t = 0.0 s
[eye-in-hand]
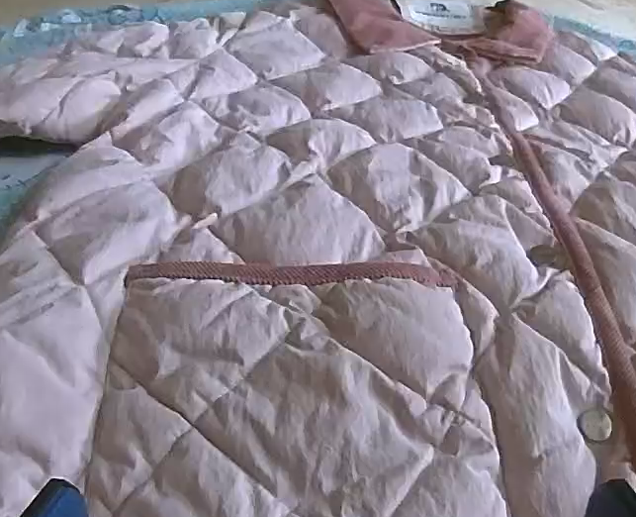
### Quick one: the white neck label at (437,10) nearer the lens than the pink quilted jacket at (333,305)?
no

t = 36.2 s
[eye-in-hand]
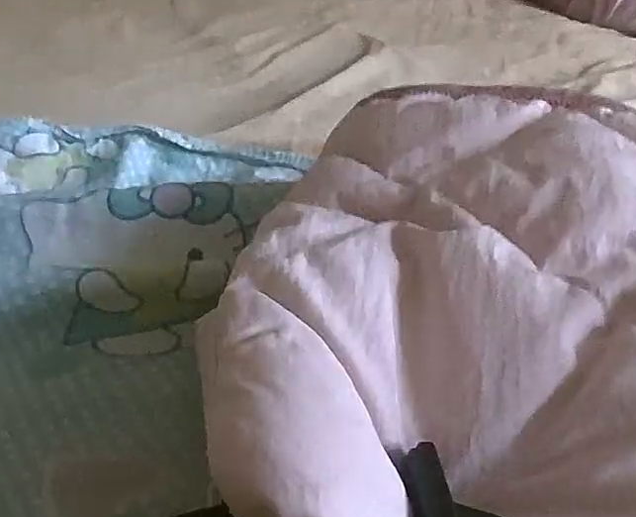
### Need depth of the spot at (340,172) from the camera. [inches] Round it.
7

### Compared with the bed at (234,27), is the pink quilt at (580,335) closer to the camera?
yes

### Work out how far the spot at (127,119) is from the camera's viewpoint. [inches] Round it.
16

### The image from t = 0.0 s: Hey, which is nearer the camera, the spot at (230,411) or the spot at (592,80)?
spot at (230,411)

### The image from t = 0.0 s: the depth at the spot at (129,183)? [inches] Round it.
12

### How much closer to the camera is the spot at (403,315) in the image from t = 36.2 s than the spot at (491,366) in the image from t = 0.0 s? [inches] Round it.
4

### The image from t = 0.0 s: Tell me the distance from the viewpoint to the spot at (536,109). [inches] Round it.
17

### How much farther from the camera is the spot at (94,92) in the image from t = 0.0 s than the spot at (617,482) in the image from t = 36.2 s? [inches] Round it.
12

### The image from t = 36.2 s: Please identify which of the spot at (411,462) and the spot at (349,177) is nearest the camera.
spot at (411,462)

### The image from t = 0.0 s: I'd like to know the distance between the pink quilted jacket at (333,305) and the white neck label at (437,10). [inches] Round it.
18

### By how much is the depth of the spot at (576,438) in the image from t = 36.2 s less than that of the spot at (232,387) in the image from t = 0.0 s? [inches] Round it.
4

